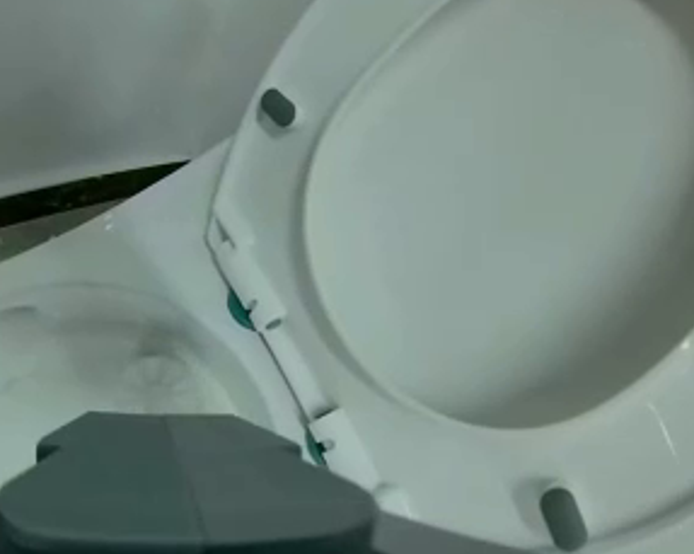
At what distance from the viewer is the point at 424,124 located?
25.0cm

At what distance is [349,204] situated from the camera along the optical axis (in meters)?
0.27

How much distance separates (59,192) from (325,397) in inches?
30.48

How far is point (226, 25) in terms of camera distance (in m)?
0.70

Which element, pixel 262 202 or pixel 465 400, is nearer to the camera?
pixel 465 400

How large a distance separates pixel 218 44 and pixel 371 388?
2.645ft

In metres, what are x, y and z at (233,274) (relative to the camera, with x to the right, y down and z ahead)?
(-0.097, -0.003, 0.313)

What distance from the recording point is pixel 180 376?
33.9cm

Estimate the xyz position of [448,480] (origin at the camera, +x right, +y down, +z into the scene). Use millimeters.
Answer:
(73, 125, 231)

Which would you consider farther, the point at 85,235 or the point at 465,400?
the point at 85,235

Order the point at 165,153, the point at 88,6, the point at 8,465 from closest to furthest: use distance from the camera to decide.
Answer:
the point at 8,465 → the point at 88,6 → the point at 165,153

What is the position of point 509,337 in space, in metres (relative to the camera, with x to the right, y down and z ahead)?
(0.102, 0.036, 0.242)

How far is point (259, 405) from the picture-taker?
0.30 meters

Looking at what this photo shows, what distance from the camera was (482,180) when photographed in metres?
0.24

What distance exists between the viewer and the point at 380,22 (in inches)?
9.30

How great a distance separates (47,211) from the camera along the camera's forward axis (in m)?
0.64

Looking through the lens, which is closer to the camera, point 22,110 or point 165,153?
point 22,110

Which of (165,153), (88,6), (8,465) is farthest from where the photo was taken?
(165,153)

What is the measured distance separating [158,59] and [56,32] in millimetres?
228

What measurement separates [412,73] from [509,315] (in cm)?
16.3

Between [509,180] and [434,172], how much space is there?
4.7 centimetres

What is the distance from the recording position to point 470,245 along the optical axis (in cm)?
25.1

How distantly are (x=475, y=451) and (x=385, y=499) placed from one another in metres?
0.07
